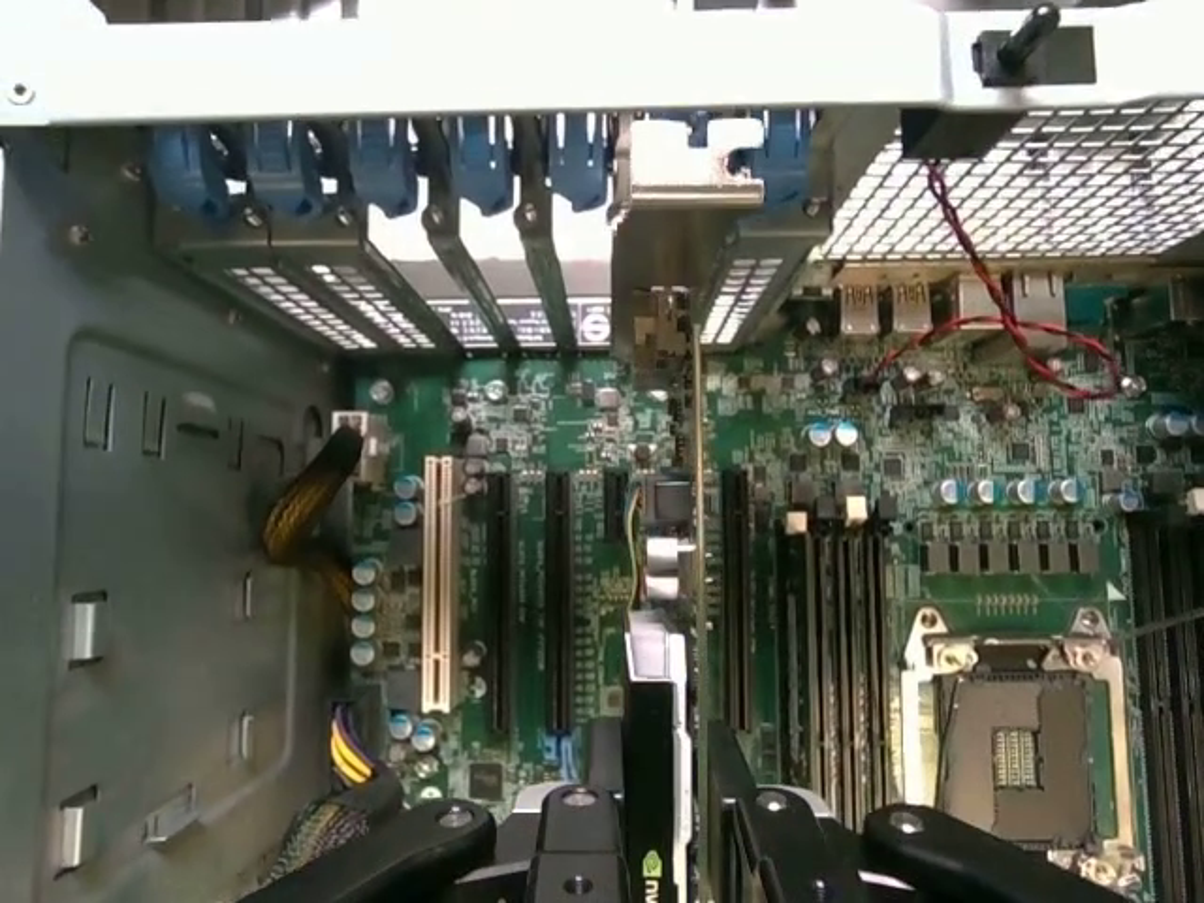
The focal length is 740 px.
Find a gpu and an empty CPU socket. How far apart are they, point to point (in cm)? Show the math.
Gpu: pixel (653, 751), depth ≈ 12.5 cm
Empty CPU socket: pixel (1016, 751), depth ≈ 25.2 cm
Gap in the image plane ≈ 14.4 cm
Depth gap = 25.2 − 12.5 = 12.7 cm
Distance = √(gap in the image plane² + depth gap²) = √(14.4² + 12.7²) = 19.2 cm
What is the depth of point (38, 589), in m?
0.132
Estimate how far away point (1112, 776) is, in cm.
25.1
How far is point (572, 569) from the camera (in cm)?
26.2
